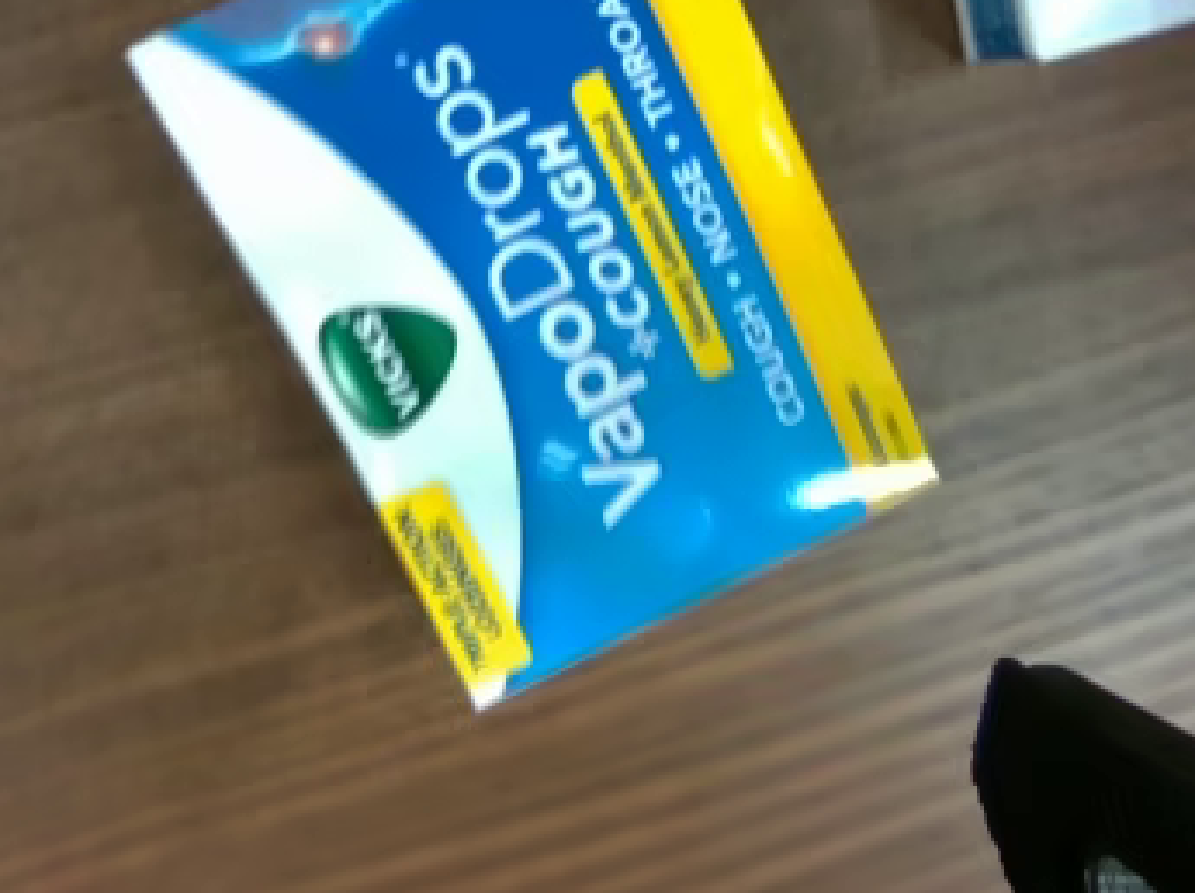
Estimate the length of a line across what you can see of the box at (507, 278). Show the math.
Real size ≈ 7.8 cm
Opposite edges: (311, 376), (794, 135)
Size in the image = √((794 − 311)² + (376 − 135)²) = 540 px
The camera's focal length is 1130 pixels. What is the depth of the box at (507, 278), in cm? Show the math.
Distance = focal length × real size ÷ size in the image = 1130 × 7.8 ÷ 540 = 16.3 cm
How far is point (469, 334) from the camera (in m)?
0.160
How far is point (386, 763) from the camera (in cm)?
20.1
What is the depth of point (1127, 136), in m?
0.194
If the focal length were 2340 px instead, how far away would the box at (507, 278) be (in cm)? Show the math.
Distance = focal length × real size ÷ size in the image = 2340 × 7.8 ÷ 540 = 33.8 cm
